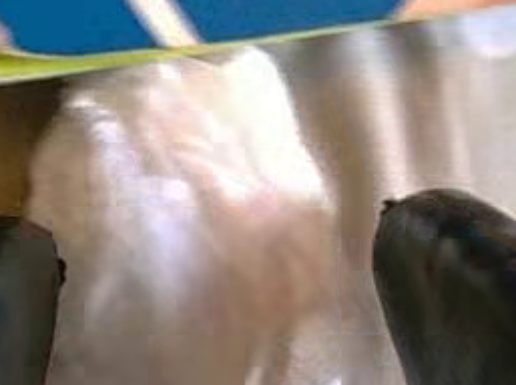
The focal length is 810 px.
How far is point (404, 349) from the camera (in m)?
0.099
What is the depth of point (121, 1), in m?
0.094
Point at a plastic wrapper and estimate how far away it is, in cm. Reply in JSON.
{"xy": [179, 193], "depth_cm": 9.9}
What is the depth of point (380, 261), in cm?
10.4
